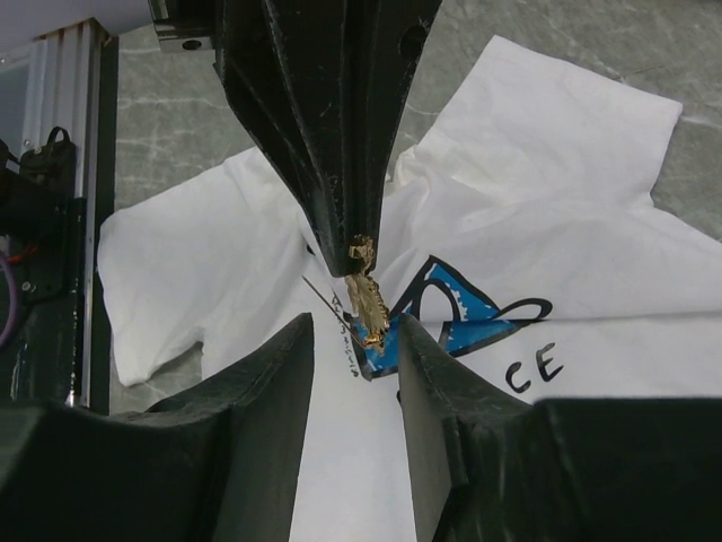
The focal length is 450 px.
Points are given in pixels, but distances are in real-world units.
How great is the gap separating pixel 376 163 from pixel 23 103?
0.67 m

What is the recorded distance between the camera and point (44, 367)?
0.44 metres

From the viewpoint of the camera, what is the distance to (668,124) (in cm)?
38.9

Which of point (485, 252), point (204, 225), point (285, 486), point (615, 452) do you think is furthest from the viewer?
point (204, 225)

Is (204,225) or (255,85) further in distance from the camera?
(204,225)

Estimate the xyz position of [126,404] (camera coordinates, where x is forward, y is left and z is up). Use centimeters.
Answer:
(41.7, 23.0, -12.9)

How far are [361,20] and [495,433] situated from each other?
3.96 inches

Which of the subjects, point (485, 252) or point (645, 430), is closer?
point (645, 430)

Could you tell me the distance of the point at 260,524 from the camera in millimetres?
81

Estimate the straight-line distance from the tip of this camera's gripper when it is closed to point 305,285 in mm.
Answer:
270

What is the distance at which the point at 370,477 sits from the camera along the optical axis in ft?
1.15

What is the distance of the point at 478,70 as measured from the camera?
0.45 meters

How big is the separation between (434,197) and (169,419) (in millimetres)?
334

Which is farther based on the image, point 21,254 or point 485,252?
point 21,254

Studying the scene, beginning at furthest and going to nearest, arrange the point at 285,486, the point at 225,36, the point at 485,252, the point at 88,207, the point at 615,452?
the point at 88,207 > the point at 485,252 > the point at 225,36 > the point at 285,486 > the point at 615,452

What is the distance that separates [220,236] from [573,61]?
0.39m

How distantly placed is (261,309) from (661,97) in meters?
0.41

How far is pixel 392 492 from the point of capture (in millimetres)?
344

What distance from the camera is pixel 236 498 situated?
6.7 centimetres

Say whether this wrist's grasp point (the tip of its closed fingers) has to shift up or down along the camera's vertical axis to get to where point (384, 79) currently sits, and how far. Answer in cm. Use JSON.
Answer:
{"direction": "up", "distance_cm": 6.9}

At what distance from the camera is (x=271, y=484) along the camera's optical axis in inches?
3.46

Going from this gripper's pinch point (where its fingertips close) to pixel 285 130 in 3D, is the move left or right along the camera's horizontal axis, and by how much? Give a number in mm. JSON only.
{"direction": "left", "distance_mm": 21}

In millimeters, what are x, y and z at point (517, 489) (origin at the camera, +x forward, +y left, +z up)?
(38, -13, -19)

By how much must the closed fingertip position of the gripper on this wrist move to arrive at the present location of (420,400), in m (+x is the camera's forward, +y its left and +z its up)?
(-0.065, -0.015, -0.006)

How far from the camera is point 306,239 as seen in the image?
41.5 cm

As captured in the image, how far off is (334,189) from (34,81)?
2.201 feet

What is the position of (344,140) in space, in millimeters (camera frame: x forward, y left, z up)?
(125, 7, 36)
